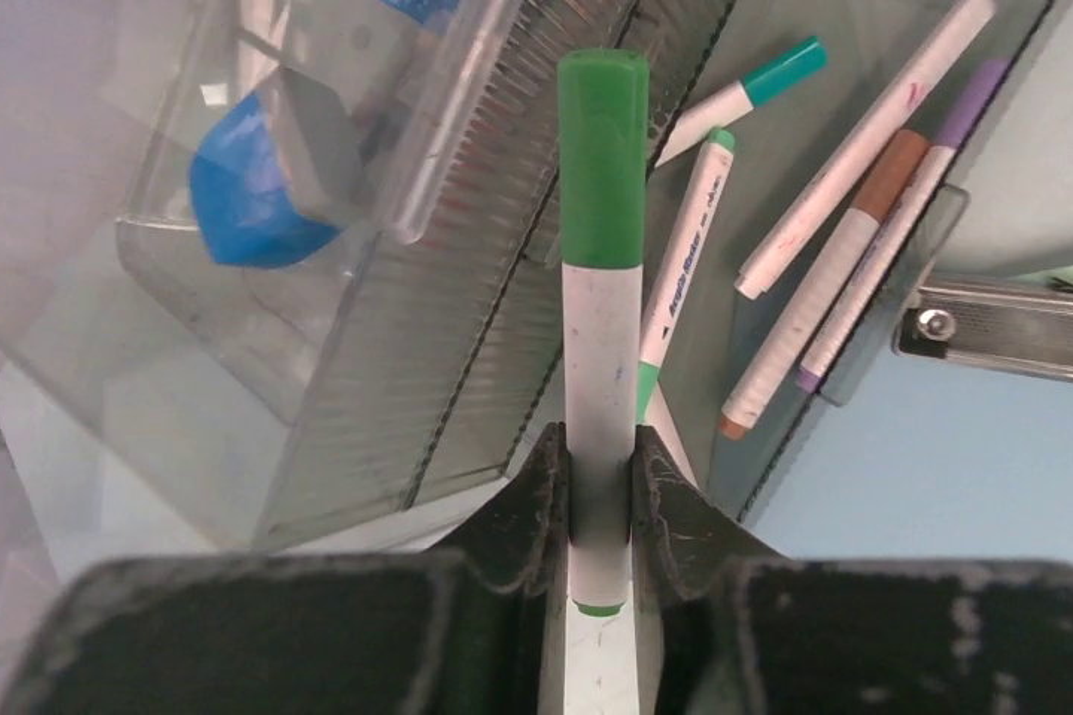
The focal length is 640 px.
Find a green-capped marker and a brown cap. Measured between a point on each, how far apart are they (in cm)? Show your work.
Green-capped marker: pixel (602, 75), depth ≈ 9.0 cm
Brown cap: pixel (900, 157), depth ≈ 21.4 cm
Gap in the image plane ≈ 10.1 cm
Depth gap = 21.4 - 9.0 = 12.4 cm
Straight-line distance = sqrt(gap in the image plane^2 + depth gap^2) = sqrt(10.1^2 + 12.4^2) = 16.0 cm
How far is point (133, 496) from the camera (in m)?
0.42
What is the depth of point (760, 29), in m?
0.25
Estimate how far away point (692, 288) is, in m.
0.26
